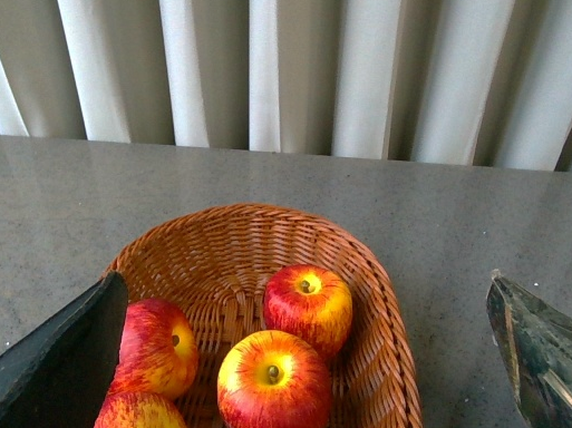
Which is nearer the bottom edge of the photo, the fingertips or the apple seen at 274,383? The apple seen at 274,383 is nearer the bottom of the photo than the fingertips.
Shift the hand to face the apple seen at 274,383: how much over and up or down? Translate 0.1cm to the left and 16.6cm down.
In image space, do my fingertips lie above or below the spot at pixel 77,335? The fingertips appear above the spot at pixel 77,335 in the image.
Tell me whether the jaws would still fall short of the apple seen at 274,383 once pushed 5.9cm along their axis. yes
